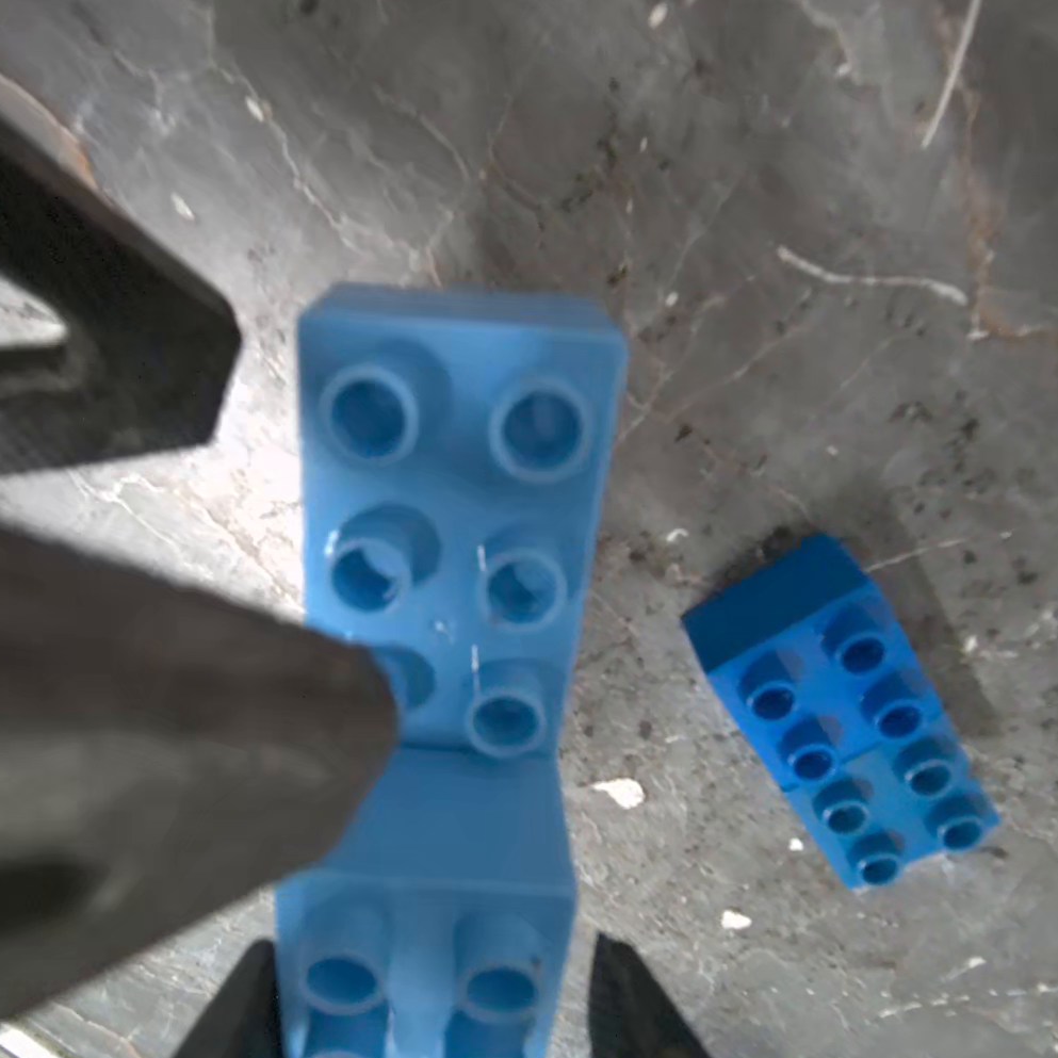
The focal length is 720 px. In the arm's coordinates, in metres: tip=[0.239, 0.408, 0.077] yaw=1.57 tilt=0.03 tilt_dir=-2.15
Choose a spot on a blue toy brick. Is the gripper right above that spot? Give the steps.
Blue toy brick: pixel (809, 662)
Spot straight below the gripper: (456, 973)
Offset right in the image: about 0.061 m
Offset up in the image: about 0.018 m
Image right, in the arm's axes = (cos(yaw), sin(yaw)) = (cos(1.57), sin(1.57)) = (0.001, 1.000)
Image up, in the arm's axes = (-sin(yaw), cos(yaw)) = (-1.000, 0.001)
Move = offset right * image right + offset up * image up = 0.061 * (0.001, 1.000) + 0.018 * (-1.000, 0.001) = (-0.018, 0.061) m
Target = tip + move = (0.239, 0.408) + (-0.018, 0.061) = (0.221, 0.469) m
Distance to move = sqrt((-0.018)^2 + 0.061^2) = 0.064 m
Lined up (within 0.02 m)? 0.064 >= 0.02, so no
